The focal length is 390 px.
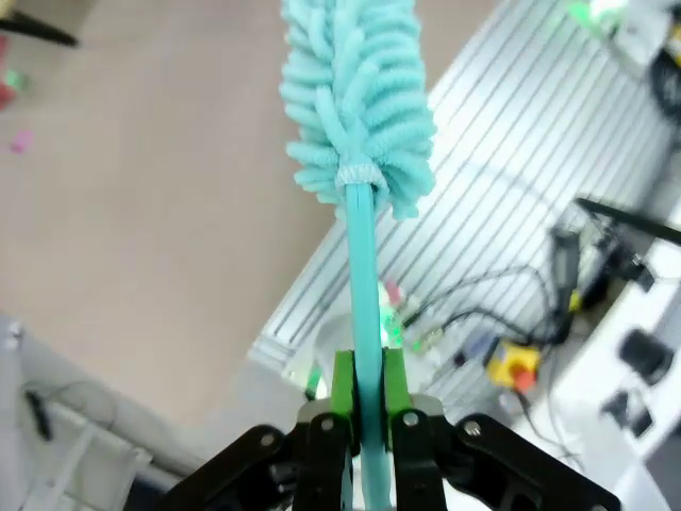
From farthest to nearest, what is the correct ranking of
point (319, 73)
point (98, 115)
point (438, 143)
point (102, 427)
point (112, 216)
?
point (102, 427) → point (438, 143) → point (112, 216) → point (98, 115) → point (319, 73)

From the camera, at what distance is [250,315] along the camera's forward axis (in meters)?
0.47

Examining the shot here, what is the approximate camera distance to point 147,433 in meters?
1.58

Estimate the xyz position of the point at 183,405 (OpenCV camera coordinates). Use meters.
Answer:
(-0.238, 0.212, 0.511)

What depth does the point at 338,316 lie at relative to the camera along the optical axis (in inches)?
24.12

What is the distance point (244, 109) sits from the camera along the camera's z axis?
38.8 centimetres

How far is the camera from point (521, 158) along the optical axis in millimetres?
572

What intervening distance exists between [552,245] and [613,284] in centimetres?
14.7

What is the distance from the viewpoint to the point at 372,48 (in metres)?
0.13

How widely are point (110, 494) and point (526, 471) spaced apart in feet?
8.37

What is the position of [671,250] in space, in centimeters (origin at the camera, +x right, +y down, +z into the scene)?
(60.7, -2.0, 53.4)

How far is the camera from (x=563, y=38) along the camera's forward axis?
1.676 feet

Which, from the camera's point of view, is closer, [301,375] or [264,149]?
[264,149]

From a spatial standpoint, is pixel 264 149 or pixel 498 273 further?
pixel 498 273

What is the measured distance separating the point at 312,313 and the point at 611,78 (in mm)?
694

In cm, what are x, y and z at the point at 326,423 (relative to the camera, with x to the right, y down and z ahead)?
(-0.5, 4.7, 10.6)

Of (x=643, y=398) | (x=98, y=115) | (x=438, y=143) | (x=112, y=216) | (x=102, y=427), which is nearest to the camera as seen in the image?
(x=98, y=115)

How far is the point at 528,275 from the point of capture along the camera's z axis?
2.079 feet

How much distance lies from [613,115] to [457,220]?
1.255 ft

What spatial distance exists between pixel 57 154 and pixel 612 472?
904 mm

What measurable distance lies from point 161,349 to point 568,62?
78.6cm

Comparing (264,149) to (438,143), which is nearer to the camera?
(264,149)

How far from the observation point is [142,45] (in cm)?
34.9
